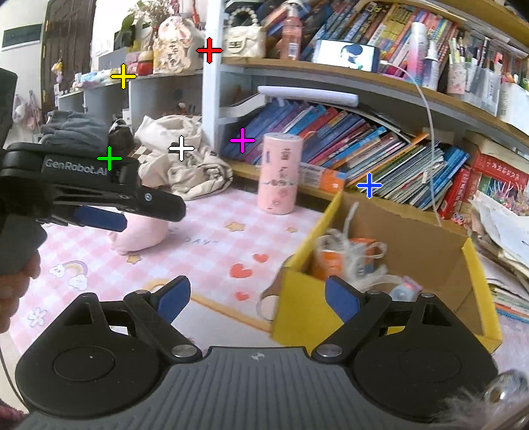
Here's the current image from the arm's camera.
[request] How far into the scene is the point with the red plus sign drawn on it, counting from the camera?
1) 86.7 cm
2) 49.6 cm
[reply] 2
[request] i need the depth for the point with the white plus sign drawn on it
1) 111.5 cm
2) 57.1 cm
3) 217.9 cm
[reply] 2
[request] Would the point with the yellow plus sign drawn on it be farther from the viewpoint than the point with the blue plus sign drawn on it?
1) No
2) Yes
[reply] 2
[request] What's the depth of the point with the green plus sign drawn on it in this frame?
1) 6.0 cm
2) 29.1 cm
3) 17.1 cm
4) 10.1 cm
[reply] 4
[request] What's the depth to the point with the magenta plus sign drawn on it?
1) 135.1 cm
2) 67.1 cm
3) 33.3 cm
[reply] 2
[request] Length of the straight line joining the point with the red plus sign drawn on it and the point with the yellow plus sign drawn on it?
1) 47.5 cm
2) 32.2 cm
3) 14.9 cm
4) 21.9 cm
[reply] 1
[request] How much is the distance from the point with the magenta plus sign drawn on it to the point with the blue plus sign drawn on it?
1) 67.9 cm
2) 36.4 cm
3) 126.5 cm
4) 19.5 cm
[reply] 2
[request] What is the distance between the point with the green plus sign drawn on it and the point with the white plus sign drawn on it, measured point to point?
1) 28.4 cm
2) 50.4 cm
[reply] 2
